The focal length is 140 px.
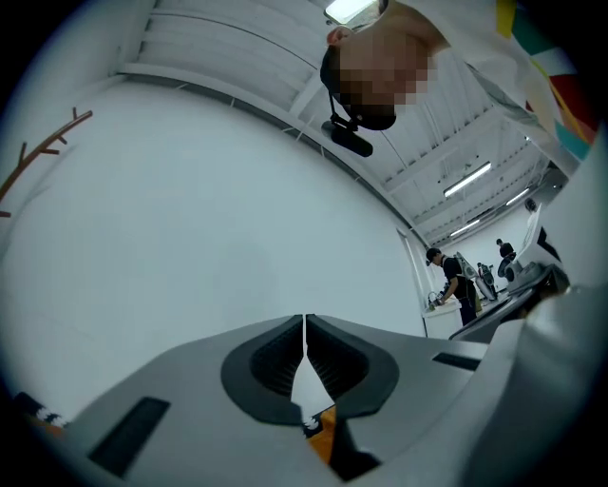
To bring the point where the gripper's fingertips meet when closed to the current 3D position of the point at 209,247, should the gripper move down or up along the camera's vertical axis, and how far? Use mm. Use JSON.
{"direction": "up", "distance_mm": 42}

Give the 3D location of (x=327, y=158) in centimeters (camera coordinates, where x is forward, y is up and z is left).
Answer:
(161.5, 106.8, -29.8)

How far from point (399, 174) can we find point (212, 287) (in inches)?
107.27

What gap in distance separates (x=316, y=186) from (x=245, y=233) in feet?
2.484

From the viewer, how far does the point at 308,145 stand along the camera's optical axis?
1469 millimetres

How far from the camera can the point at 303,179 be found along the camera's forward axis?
1014 millimetres

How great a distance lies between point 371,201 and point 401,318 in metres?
1.565

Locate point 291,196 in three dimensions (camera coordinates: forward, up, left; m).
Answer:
(0.826, 0.285, 0.071)

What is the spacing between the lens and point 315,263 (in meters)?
0.695

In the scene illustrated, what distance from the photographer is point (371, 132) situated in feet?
4.664

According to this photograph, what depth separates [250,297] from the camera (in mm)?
442

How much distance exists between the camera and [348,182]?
163.6cm

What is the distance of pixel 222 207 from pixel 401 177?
2.531m

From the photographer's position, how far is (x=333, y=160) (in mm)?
1659

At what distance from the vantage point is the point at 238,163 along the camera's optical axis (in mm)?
692

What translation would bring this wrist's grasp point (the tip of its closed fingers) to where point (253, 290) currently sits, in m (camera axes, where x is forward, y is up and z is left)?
(0.349, -0.103, 0.177)

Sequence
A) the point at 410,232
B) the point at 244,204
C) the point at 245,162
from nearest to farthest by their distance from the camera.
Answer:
the point at 244,204, the point at 245,162, the point at 410,232

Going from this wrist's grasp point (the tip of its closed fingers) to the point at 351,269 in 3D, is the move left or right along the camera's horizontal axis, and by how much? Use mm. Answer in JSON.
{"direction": "right", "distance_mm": 288}

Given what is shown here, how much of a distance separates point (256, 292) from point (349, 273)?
566 millimetres

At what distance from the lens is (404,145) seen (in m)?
1.526

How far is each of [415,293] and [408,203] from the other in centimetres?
199.3

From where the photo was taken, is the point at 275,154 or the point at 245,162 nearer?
the point at 245,162

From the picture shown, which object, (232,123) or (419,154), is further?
(419,154)

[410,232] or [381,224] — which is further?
[410,232]

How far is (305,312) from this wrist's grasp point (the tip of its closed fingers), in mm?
479

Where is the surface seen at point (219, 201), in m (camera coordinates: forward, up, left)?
(0.529, 0.178, 0.341)

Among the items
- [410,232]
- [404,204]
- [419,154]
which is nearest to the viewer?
[419,154]
